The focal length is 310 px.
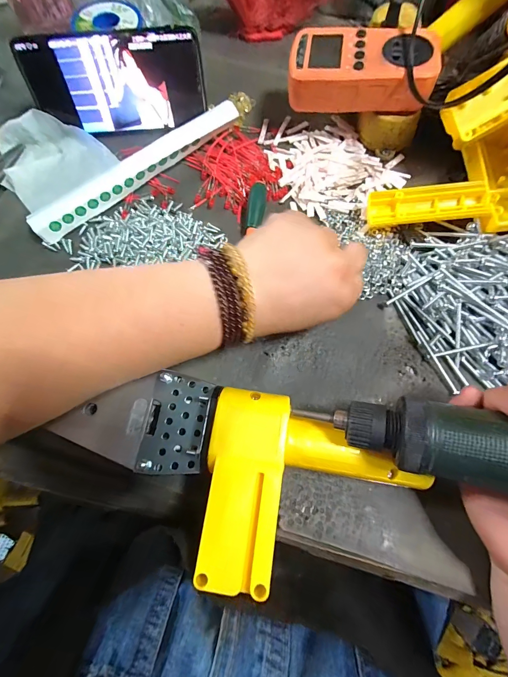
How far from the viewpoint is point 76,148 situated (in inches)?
12.43

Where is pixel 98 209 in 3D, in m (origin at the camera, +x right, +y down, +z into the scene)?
(-0.147, -0.122, 0.291)

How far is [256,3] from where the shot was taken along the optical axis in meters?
0.36

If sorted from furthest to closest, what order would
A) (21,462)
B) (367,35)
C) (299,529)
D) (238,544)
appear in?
1. (367,35)
2. (21,462)
3. (299,529)
4. (238,544)

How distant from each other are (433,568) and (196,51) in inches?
18.47

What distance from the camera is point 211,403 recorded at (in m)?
0.20

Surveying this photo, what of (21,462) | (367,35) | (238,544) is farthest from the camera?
(367,35)

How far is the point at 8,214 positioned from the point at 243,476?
31.7 centimetres

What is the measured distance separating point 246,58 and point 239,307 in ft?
1.25

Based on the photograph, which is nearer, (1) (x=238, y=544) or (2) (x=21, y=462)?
(1) (x=238, y=544)

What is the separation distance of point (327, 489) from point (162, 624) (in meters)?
0.13

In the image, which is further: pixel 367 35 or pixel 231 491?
pixel 367 35

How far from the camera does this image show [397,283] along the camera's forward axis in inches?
10.86

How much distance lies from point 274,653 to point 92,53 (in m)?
0.46

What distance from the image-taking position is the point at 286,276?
190mm

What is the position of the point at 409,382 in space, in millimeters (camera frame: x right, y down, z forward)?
(124, 35, 245)

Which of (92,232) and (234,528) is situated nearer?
(234,528)

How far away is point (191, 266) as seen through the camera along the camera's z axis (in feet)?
0.59

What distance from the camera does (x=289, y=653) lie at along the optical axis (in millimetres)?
151

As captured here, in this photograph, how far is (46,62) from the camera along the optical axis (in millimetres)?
286

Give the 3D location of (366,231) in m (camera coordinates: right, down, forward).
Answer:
(0.106, -0.101, 0.290)

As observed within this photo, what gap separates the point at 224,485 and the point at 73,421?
0.12 meters

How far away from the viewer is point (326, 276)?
194 mm
